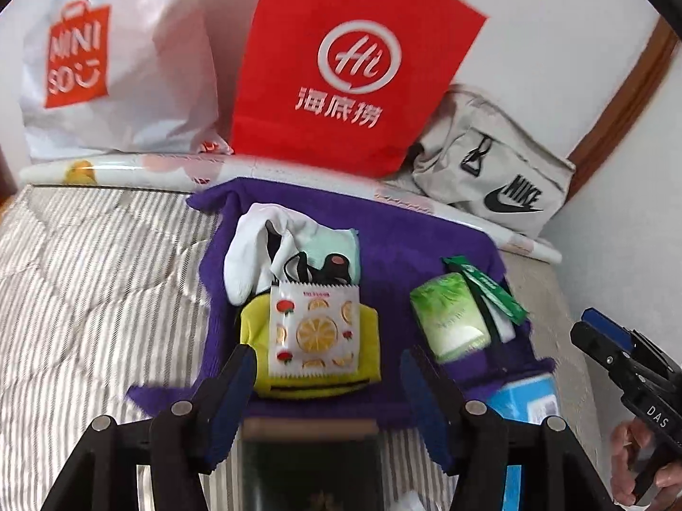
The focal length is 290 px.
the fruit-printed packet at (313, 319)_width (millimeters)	62
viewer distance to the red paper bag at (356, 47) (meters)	0.22
